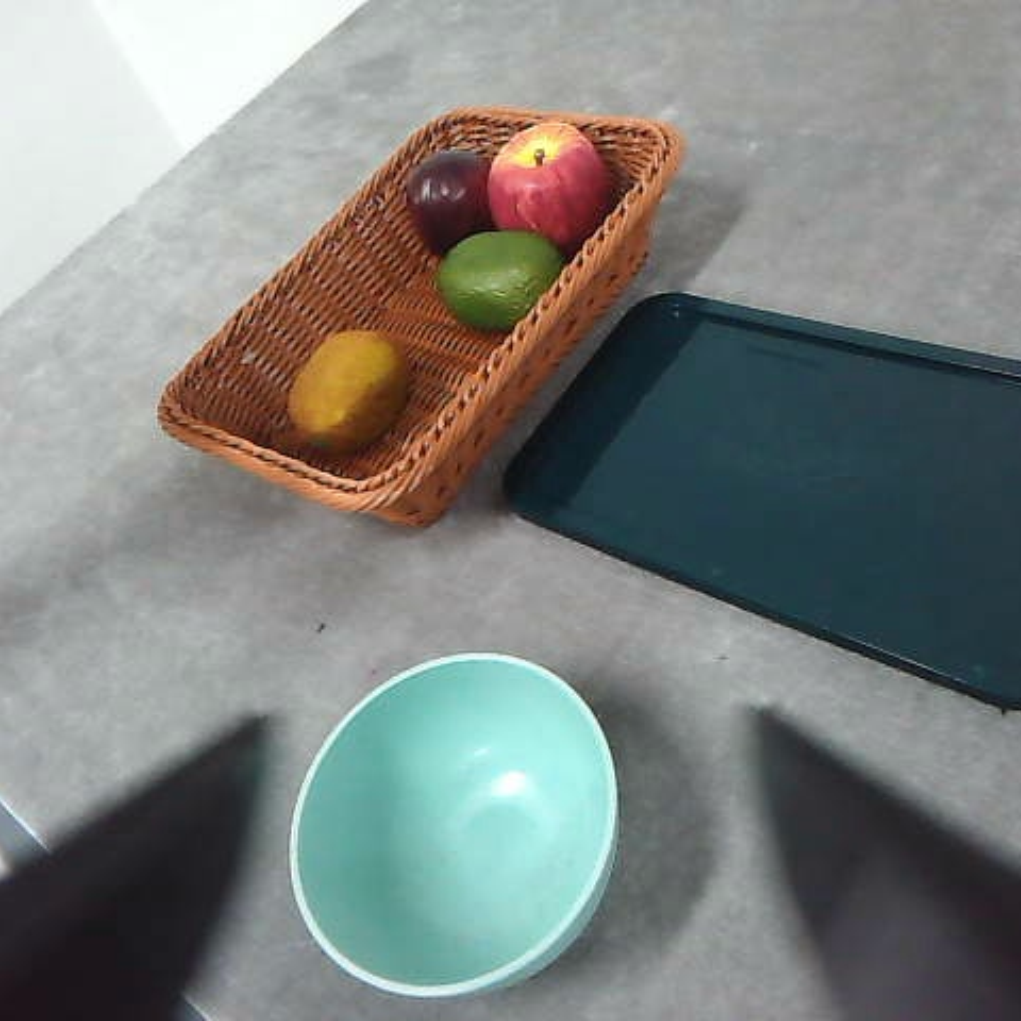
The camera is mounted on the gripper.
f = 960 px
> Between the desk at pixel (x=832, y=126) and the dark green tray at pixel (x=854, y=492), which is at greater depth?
the desk
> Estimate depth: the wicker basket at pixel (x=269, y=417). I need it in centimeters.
about 56.8 cm
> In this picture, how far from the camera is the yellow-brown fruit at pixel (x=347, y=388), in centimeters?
about 49.6 cm
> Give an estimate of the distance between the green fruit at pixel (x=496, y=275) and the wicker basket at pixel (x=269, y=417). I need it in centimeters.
about 16.3 cm
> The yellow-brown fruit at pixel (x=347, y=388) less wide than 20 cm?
yes
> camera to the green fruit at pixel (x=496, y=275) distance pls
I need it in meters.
about 0.510 m
